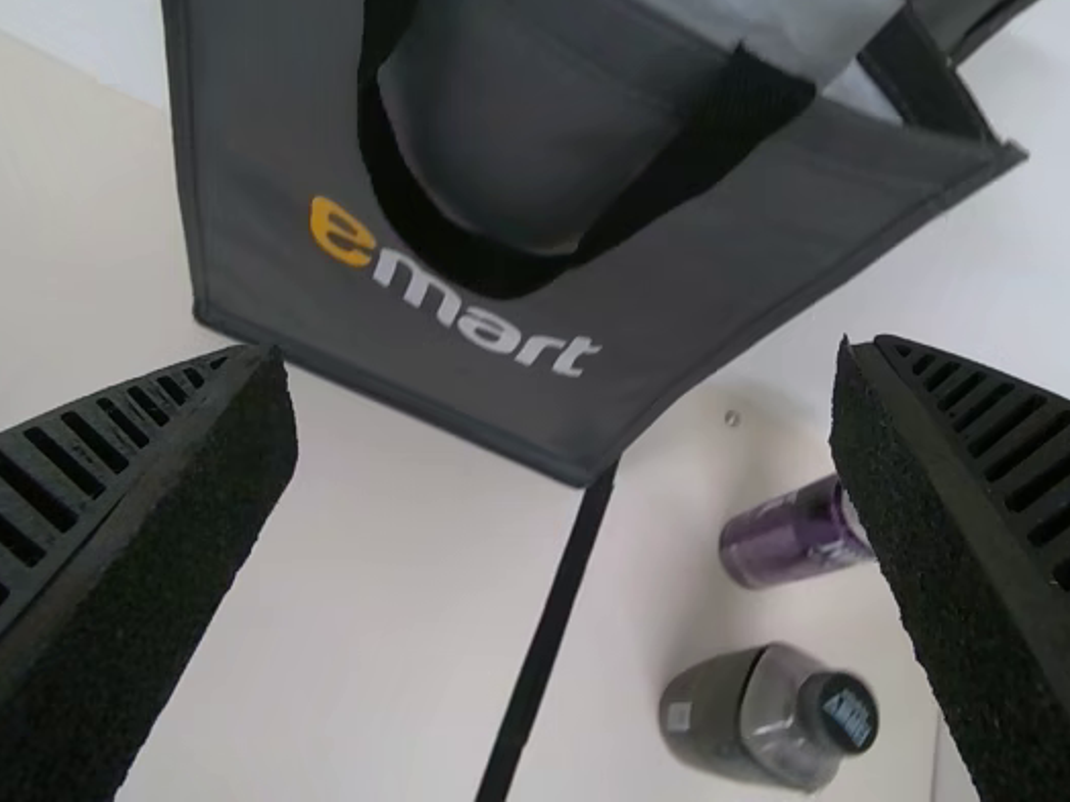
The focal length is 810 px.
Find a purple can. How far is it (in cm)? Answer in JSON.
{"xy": [807, 531], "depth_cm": 49.9}
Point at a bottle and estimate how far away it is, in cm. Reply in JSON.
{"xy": [762, 715], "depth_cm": 42.4}
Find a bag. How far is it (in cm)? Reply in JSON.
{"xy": [517, 158], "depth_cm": 28.7}
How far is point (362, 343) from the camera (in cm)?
46.9
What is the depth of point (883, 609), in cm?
63.0
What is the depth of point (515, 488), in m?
0.558
